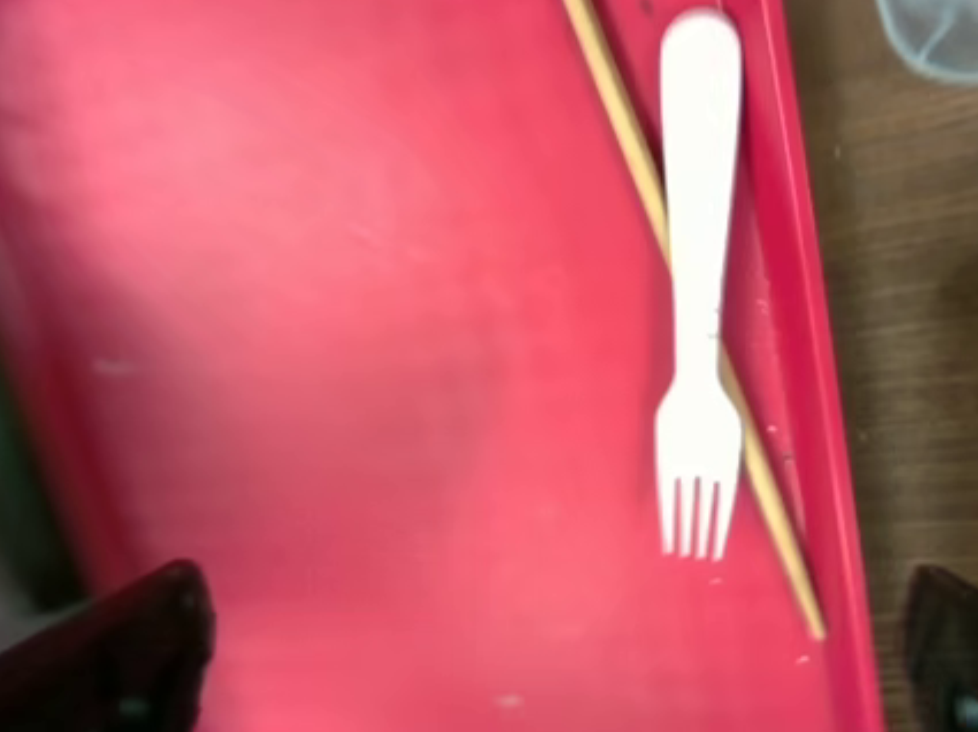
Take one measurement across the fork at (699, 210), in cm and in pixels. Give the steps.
Real size ~ 16.9 cm
Opposite edges: (699, 12), (699, 558)
Size in the image = 558 - 12 = 546 px
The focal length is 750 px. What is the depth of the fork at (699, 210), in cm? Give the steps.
Distance = focal length * real size / size in the image = 750 * 16.9 / 546 = 23.2 cm
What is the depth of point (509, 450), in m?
0.260
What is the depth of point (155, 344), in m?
0.289
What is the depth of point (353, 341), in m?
0.266
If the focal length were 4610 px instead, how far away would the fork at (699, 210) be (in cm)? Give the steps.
Distance = focal length * real size / size in the image = 4610 * 16.9 / 546 = 142.7 cm
